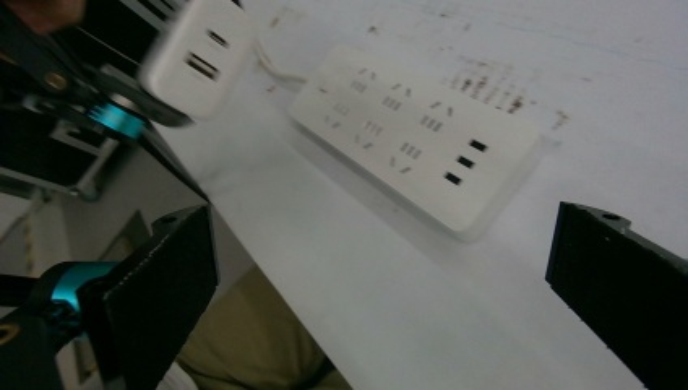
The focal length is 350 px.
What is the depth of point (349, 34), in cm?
38.5
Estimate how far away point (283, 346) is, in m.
0.44
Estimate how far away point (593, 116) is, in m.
0.23
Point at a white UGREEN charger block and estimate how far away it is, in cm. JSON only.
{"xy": [445, 148], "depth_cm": 24.9}
